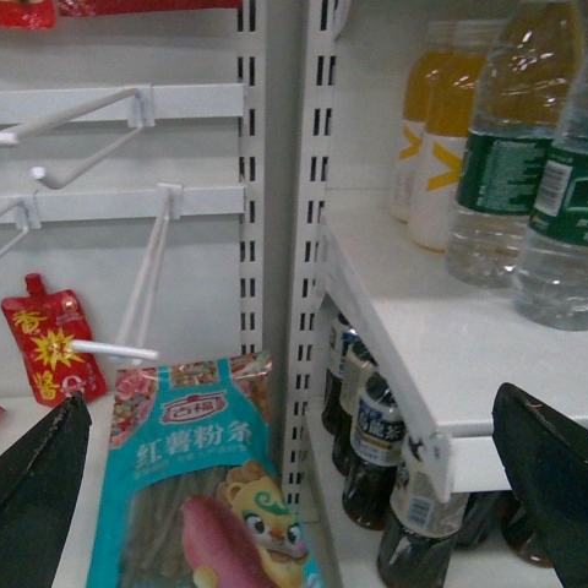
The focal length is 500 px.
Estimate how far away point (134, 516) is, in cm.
46.0
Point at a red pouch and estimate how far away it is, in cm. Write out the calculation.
Location: (50, 349)
Endpoints: (21, 352), (88, 327)
Span in pixels = √((88 − 21)² + (352 − 327)²) = 72 px
Real span ≈ 8.8 cm
Distance from the camera = focal length × real span / span in pixels = 500 × 8.8 / 72 = 61.1 cm
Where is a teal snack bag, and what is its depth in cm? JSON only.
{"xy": [197, 491], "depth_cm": 46.0}
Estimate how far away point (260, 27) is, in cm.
46.9
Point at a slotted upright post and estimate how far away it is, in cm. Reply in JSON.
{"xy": [306, 245], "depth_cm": 58.5}
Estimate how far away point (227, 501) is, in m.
0.449
